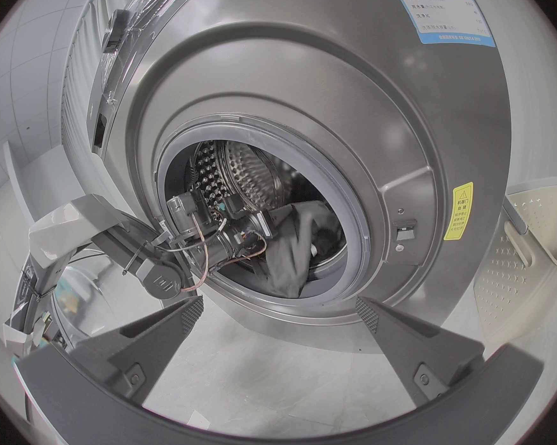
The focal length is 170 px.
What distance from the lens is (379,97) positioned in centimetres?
7.5

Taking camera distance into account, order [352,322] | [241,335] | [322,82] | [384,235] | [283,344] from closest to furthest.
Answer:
[322,82] < [384,235] < [352,322] < [283,344] < [241,335]

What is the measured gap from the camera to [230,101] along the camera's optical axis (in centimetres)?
11.1

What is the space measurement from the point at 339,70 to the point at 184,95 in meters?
0.136

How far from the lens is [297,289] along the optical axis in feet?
0.933

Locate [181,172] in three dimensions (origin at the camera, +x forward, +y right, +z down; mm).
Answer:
(228, -152, -78)

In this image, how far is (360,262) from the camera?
0.539 ft

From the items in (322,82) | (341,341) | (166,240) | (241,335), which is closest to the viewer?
(322,82)

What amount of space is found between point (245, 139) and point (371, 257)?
165 mm

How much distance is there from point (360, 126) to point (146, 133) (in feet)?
0.794

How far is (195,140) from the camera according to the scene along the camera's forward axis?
0.456 feet

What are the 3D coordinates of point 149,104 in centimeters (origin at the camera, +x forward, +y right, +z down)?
(12.9, -14.8, -13.3)

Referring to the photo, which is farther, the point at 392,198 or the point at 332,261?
the point at 332,261

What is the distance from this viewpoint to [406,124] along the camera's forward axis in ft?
0.256

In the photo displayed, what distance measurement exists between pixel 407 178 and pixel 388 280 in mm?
128

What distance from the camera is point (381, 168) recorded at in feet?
0.346

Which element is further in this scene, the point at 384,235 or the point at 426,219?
the point at 384,235

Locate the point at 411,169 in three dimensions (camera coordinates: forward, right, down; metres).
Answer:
(0.095, 0.095, -0.037)

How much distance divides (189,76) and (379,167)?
0.176 metres

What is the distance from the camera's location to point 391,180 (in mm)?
107

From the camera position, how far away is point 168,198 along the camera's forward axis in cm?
23.4

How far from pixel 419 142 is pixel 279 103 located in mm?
100
